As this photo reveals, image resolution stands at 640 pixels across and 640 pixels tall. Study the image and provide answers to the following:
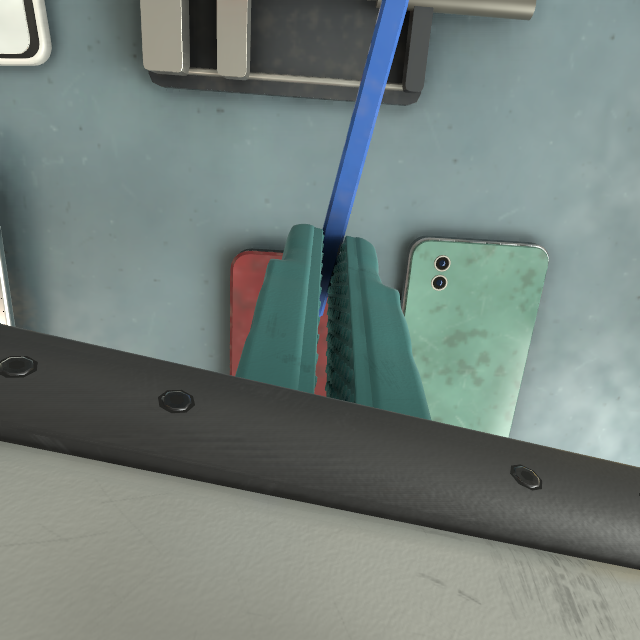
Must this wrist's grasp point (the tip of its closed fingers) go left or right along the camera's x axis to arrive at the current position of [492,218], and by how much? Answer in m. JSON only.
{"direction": "right", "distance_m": 0.084}

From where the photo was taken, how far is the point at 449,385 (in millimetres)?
278

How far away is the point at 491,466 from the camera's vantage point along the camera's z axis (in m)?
0.074

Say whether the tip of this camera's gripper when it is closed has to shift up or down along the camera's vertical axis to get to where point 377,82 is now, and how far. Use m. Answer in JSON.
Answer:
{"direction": "up", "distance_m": 0.056}

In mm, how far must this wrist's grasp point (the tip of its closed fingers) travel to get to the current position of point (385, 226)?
82

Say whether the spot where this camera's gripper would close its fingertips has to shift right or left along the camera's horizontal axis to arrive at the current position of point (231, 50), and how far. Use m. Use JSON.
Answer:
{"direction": "left", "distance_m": 0.038}

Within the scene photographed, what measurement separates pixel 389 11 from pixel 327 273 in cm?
8.5

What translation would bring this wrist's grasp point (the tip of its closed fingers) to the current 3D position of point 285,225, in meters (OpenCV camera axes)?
(-0.019, -0.026, 0.070)

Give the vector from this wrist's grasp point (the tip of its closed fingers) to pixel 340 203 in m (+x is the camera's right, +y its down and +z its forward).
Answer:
(0.005, -0.019, -0.007)

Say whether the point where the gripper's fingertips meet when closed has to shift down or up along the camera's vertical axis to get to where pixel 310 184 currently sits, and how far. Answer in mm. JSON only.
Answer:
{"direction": "up", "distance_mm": 45}

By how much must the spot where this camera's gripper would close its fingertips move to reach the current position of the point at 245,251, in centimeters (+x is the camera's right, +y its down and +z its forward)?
(-3.8, -1.2, 6.4)

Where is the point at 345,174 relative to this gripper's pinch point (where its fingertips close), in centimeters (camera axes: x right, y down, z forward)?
(0.7, -2.9, -1.1)

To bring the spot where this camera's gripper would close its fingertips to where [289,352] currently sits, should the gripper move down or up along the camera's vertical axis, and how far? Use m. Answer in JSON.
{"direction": "down", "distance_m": 0.028}

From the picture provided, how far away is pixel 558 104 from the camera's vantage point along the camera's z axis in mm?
238

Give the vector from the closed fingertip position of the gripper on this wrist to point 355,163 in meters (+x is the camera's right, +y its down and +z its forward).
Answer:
(0.010, -0.032, -0.012)

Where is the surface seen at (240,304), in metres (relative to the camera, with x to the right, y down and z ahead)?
(-0.040, -0.008, 0.257)

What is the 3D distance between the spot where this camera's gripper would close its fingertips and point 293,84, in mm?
93

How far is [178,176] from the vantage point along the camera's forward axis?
0.806 ft
